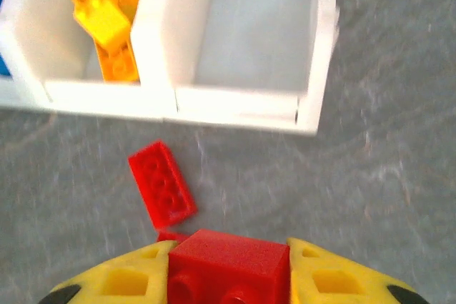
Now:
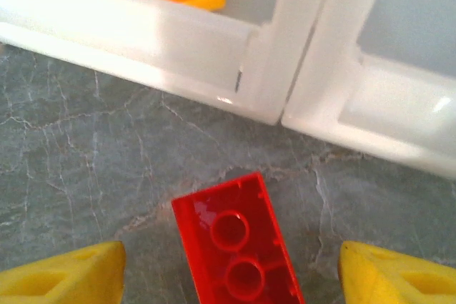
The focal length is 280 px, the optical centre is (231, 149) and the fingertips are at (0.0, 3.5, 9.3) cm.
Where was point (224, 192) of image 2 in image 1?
[149, 152]
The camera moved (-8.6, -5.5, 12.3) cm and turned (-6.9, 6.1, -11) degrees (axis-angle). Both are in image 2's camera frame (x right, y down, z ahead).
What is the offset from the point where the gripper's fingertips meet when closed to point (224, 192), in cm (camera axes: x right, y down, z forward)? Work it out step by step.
Same point in image 1: (149, 152)
Lens distortion: small
Corrected for the turn = (149, 152) rotated by (6.9, -6.1, 11) degrees = (119, 98)
Parallax in x = 119 - 224 = -105 px
Pixels from centre = 119 - 231 = -112 px
Depth = (focal length * move right - pixels from centre * move ahead) / parallax = (280 * (-8.6) - (-112) * 12.3) / (-105) = (-2408 - (-1377.6)) / (-105) = -1030.4 / (-105) = 9.8 cm
Right of the camera = (x - centre x) * depth / focal length = (224 - 231) * 9.8 / 280 = -0.2 cm
Down from the camera = (y - centre y) * depth / focal length = (192 - 149) * 9.8 / 280 = 1.5 cm
Offset = (right, down, depth) - fingertips = (-0.2, 1.5, 9.8) - (0.0, 3.5, 9.3) = (-0.2, -2.0, 0.5) cm
Between the fingers? maybe
